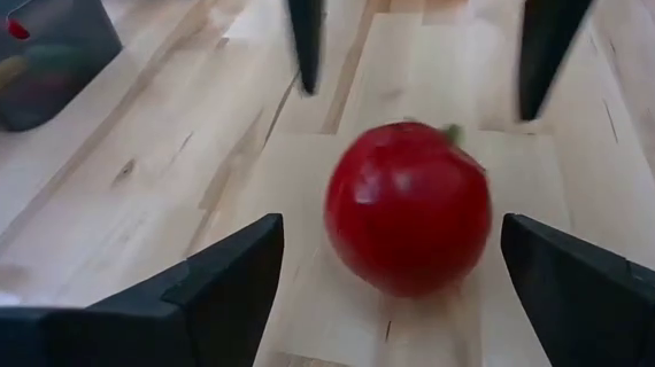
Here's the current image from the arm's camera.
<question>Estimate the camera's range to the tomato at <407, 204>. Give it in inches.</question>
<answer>4.8</answer>
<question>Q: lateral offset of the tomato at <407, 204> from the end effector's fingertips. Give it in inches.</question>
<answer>right: 0.2</answer>
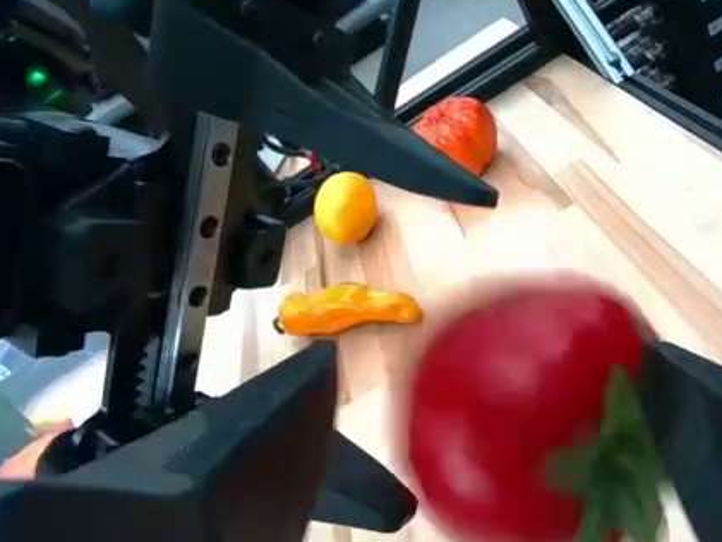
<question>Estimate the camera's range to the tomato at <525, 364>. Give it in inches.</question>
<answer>4.0</answer>
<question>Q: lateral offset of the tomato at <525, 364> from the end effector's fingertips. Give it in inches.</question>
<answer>right: 0.2</answer>
